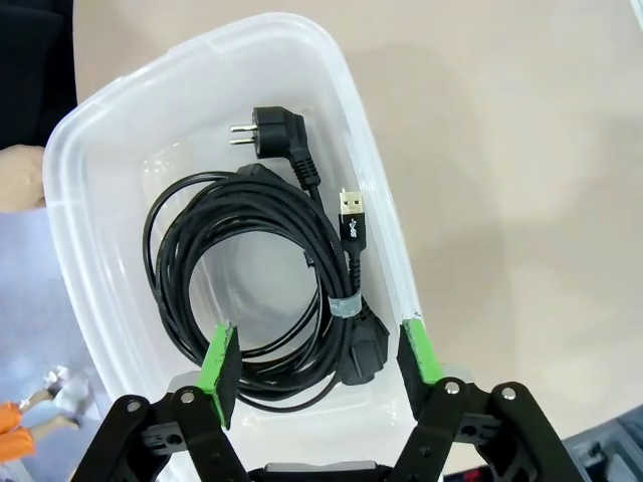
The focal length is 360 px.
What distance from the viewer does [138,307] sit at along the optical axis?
26.2cm

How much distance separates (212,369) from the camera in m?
0.113

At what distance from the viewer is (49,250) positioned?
138.4cm

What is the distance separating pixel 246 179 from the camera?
0.719 ft

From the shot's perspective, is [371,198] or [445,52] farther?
[445,52]

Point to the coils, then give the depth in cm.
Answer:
[252,272], 29.8 cm

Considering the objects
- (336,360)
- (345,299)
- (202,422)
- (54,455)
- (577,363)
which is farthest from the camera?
(54,455)

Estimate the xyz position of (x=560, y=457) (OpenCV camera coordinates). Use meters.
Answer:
(0.060, 0.053, 0.066)

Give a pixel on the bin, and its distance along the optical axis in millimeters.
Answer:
[374,162], 175 millimeters

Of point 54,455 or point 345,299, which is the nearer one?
point 345,299

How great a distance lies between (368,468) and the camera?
0.244 ft

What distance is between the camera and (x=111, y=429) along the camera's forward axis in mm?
81

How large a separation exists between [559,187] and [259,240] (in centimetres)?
25.9

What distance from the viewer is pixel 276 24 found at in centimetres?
16.2

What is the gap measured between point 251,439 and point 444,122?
13.19 inches

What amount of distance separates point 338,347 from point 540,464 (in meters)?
0.156

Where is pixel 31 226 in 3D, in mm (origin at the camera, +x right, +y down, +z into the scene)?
(-1405, -101, 1374)

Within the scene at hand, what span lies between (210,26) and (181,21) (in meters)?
0.033

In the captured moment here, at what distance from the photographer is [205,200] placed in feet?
0.738
